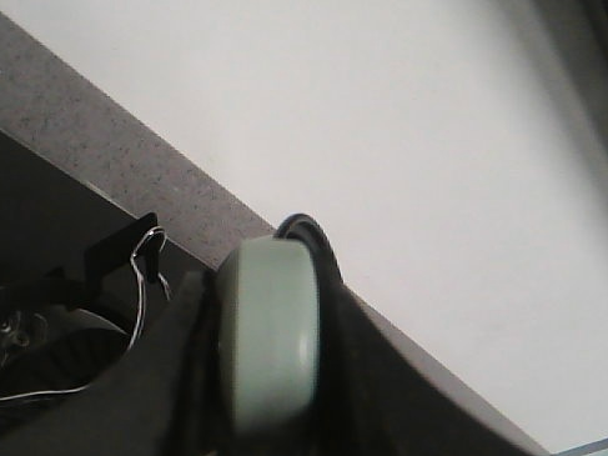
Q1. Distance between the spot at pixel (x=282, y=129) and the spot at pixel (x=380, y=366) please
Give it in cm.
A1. around 41.3 cm

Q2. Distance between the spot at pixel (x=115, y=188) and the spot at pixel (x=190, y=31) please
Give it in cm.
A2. around 11.9 cm

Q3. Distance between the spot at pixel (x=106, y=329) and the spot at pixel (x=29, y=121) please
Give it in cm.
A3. around 15.7 cm

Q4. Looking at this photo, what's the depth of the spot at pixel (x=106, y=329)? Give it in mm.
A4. around 296 mm

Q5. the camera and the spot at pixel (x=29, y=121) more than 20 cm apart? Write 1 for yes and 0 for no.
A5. 1

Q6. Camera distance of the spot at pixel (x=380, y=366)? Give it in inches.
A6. around 3.5 in

